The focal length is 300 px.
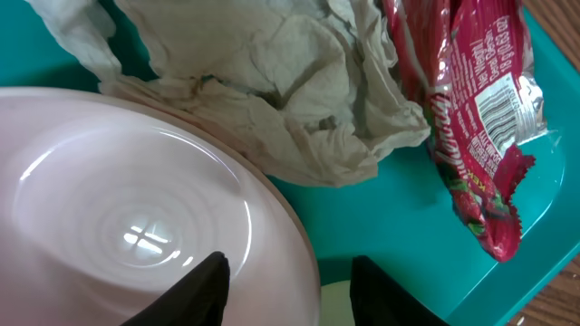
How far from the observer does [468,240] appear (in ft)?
0.50

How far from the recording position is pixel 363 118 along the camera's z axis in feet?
0.28

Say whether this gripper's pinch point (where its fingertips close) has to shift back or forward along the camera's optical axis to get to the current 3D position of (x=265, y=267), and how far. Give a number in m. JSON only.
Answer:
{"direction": "forward", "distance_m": 0.040}

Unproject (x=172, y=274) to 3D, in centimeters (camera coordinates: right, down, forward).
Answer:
(-5.2, 4.9, 12.9)

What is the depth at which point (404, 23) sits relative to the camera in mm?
86

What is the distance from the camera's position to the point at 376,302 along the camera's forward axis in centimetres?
7.1

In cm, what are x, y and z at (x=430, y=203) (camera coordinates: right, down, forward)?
(6.7, 1.9, 14.1)

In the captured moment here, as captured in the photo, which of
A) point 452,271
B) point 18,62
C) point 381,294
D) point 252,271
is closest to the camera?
point 381,294

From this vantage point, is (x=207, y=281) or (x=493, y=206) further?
(x=493, y=206)

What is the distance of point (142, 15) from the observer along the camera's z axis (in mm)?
81

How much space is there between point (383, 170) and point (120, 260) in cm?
12.0

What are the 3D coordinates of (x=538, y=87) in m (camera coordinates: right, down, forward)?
(0.099, -0.031, 0.117)

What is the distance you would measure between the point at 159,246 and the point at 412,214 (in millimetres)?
116

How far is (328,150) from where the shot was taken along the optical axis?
8.6 cm

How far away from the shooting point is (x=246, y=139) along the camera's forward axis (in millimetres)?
97

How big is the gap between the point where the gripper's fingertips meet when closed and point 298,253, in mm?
34

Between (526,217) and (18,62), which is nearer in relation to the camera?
(18,62)

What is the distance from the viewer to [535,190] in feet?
0.48

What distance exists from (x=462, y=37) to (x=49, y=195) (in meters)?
0.16

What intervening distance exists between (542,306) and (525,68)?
167mm

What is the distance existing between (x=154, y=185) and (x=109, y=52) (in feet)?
0.17

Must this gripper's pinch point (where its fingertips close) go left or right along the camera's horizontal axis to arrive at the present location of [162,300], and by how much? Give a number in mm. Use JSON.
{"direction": "left", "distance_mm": 27}

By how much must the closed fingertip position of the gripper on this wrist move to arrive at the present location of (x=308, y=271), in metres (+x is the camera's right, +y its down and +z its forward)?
(0.009, 0.014, 0.036)

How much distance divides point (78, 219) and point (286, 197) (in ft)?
0.27

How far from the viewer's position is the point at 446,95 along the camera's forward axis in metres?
0.08

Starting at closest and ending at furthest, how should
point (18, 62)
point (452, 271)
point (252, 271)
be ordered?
point (18, 62) → point (252, 271) → point (452, 271)
